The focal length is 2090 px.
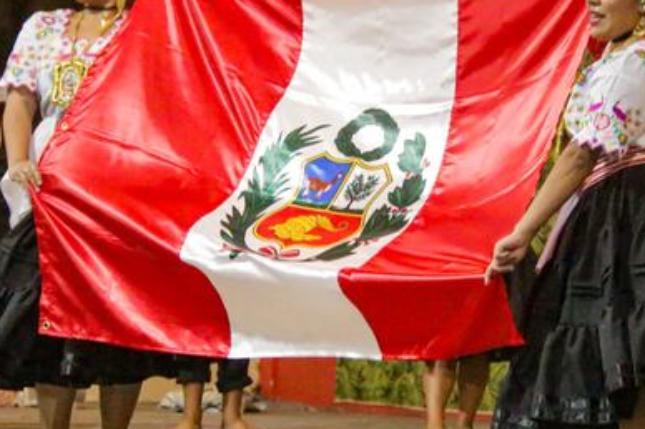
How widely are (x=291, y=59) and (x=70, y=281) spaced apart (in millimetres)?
960

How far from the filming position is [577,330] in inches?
177

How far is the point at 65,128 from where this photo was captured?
5.64 m

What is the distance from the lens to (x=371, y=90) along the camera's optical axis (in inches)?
227

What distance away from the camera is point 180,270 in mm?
5381

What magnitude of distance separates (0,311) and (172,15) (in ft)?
3.33

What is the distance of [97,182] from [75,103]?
0.25 meters

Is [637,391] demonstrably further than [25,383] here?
No

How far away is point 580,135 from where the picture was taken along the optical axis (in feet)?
14.7

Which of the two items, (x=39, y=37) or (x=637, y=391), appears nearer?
(x=637, y=391)

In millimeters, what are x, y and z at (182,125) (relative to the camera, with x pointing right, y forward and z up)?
(-386, 5750, 244)

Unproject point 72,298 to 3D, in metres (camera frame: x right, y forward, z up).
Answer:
(-0.64, 5.38, -0.22)

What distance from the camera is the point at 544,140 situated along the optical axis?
5.41 meters

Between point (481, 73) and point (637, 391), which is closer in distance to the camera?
point (637, 391)

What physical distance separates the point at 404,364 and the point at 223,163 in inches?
218

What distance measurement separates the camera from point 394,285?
5.11 m

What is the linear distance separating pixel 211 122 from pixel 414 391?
5.47 meters

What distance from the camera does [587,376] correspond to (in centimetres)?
442

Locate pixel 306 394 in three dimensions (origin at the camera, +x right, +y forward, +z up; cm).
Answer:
(-9, 1164, -100)

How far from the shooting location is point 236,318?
17.4ft

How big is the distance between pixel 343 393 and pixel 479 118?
237 inches
